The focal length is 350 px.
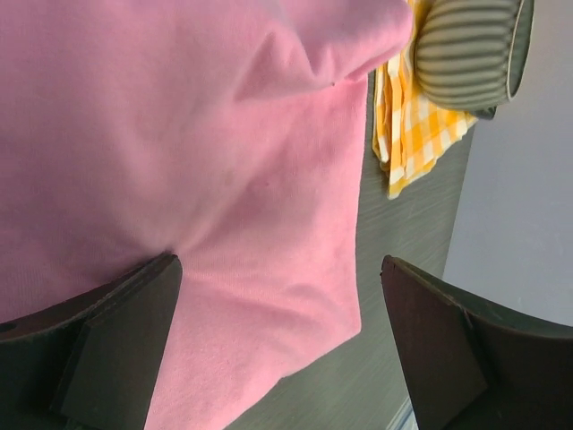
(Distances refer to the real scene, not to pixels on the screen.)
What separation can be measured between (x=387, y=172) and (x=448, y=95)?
8.1 centimetres

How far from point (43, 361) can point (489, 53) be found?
12.35 inches

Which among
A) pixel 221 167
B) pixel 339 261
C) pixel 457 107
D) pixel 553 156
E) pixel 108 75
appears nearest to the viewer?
pixel 108 75

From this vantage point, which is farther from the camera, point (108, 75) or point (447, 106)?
point (447, 106)

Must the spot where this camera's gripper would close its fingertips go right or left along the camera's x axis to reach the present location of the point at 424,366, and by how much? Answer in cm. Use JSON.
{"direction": "right", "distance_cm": 4.3}

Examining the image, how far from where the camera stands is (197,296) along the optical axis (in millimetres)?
156

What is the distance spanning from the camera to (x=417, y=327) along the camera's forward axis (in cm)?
10.6

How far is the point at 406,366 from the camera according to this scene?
0.115 m

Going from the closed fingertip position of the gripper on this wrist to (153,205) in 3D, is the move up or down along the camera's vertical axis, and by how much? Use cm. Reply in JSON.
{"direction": "up", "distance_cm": 2.2}

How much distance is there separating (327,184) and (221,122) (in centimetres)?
6.9

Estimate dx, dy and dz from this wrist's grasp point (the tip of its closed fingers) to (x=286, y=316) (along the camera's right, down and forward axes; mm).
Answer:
(3, 36, 42)

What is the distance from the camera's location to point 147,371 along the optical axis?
0.111 metres

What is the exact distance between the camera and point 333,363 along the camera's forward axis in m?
0.337

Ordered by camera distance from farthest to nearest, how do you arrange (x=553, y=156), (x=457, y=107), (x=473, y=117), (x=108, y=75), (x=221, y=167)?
(x=553, y=156)
(x=473, y=117)
(x=457, y=107)
(x=221, y=167)
(x=108, y=75)

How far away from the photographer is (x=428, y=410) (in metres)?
0.098

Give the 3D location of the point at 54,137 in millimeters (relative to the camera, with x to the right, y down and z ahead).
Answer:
(-70, -24, 104)

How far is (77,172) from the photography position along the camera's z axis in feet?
0.362

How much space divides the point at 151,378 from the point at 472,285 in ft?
2.159

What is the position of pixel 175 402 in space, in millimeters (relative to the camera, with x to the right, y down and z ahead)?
(-49, 81, 152)

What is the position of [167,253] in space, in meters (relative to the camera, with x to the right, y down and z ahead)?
(-0.048, 0.015, 0.140)

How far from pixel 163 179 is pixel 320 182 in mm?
83

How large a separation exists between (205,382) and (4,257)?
0.323ft

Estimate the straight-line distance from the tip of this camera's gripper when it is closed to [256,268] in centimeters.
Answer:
2.6

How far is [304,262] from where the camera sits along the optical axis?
0.622ft

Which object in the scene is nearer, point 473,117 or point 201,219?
point 201,219

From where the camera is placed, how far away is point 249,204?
0.164 m

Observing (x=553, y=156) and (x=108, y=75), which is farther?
(x=553, y=156)
